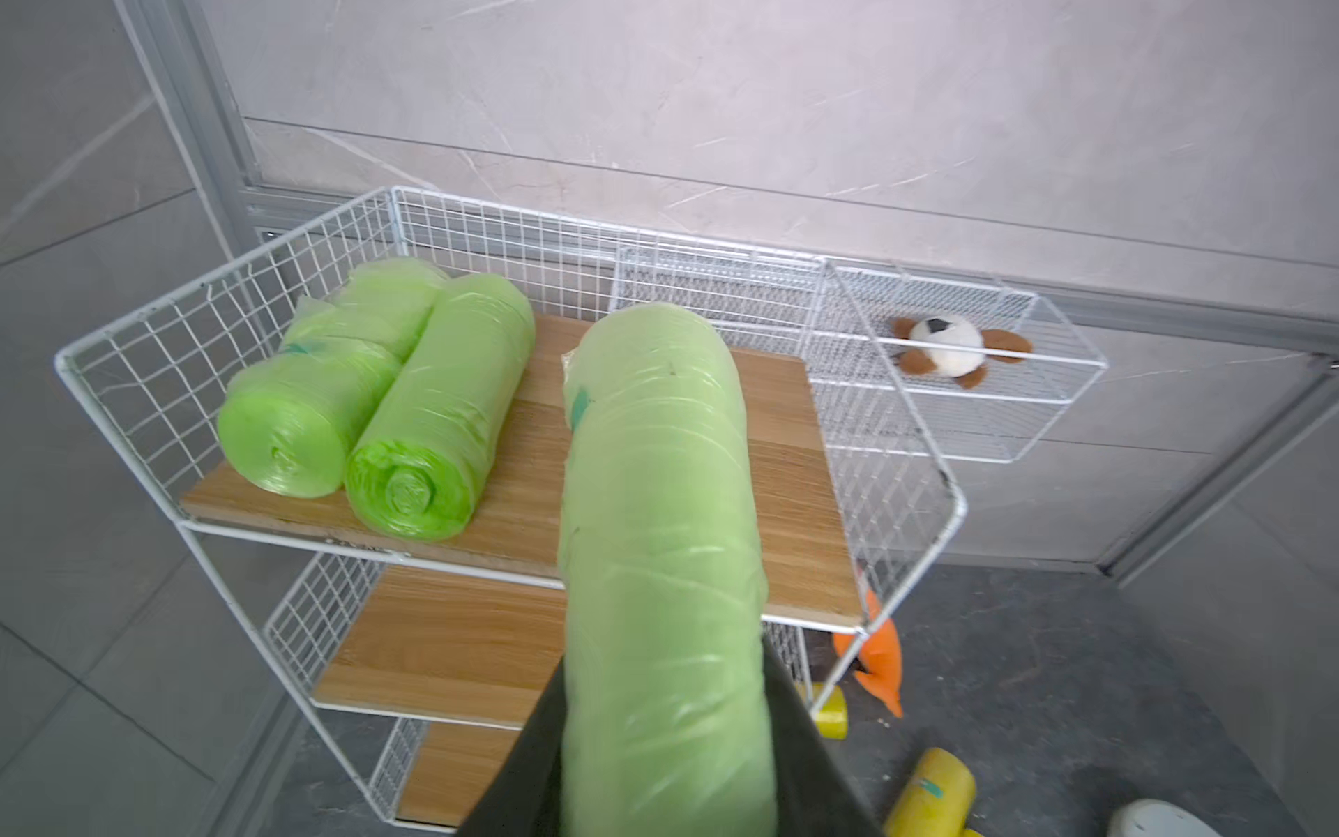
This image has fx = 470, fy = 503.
Prompt: Need the lime green roll near x=420, y=463's length. In mm, please. Leave out the unit.
Response: 138

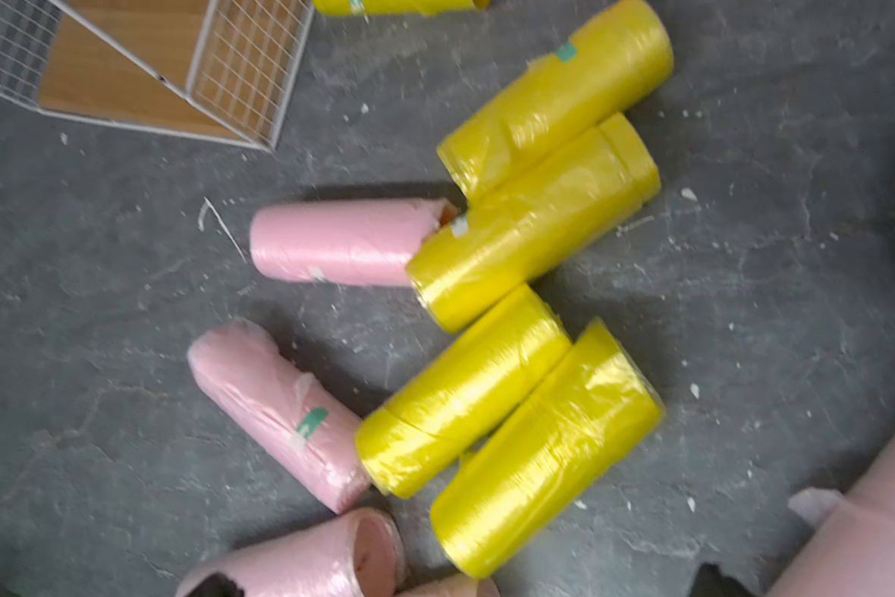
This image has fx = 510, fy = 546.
Prompt: Need the yellow roll near x=591, y=408's length. In mm, please. Leave out the unit.
Response: 130

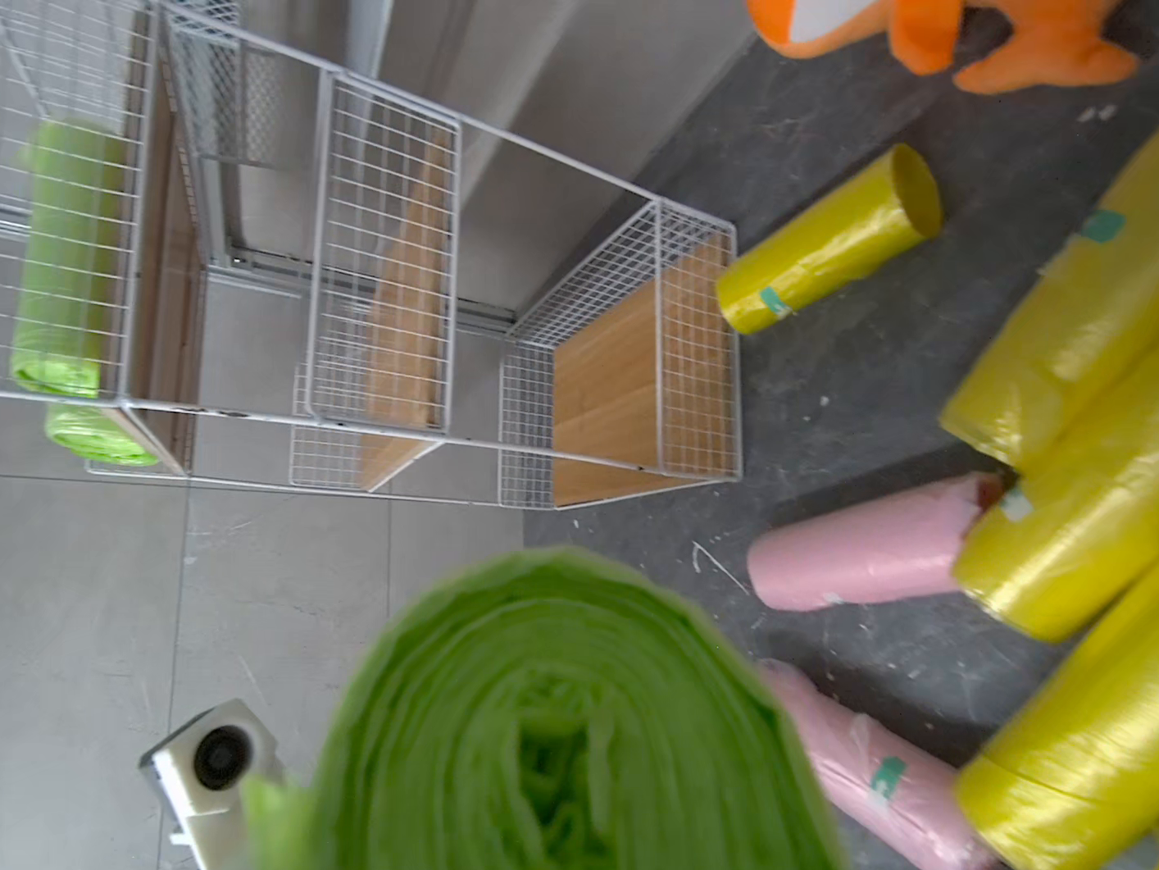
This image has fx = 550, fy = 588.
Prompt: Need the pink roll near x=877, y=551's length. In mm, please. Leave out the unit.
Response: 125

